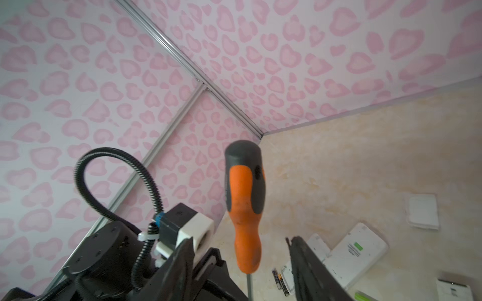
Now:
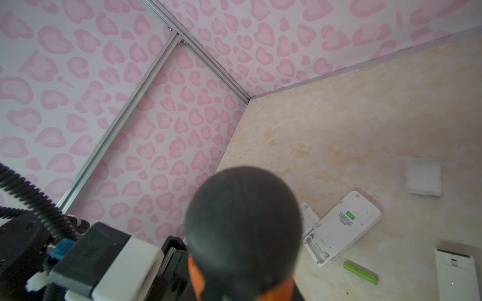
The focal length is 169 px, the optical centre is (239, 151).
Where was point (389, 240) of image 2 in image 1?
[396, 271]
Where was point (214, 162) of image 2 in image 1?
hidden
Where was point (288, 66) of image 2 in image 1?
[297, 108]
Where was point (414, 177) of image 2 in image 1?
[414, 212]
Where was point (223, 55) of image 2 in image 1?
[240, 99]
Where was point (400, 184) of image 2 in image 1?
[402, 217]
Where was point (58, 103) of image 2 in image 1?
[106, 139]
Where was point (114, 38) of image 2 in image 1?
[154, 88]
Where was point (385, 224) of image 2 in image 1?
[392, 256]
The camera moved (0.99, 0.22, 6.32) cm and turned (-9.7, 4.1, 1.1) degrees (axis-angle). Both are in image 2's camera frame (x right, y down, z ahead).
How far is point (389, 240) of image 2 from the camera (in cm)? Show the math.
Match in image 1: (396, 271)
Lens distortion: small, but non-square pixels can throw off triangulation
Depth by eye ≈ 25.8 cm
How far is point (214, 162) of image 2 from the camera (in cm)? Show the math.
Match in image 1: hidden, so can't triangulate
Depth by eye ≈ 82.4 cm
